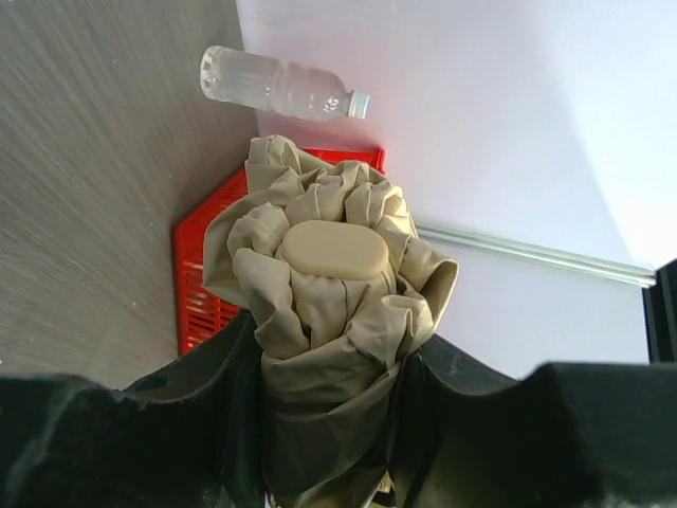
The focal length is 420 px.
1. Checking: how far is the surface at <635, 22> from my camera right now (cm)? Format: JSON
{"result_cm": 53.0}
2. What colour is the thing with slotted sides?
It is red.
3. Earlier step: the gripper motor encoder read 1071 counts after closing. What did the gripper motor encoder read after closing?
It read 1071 counts.
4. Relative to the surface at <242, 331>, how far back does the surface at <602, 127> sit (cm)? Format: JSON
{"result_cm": 56.3}
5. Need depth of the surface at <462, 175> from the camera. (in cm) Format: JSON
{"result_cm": 83.4}
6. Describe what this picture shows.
A black gripper is at a bundled tan fabric item with a smooth oval end, with a red plastic basket and a clear bottle behind it on a grey surface.
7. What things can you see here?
Bundled tan fabric item, basket, plastic bottle, black gripper
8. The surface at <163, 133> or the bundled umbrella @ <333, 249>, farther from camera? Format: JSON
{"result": "surface at <163, 133>"}
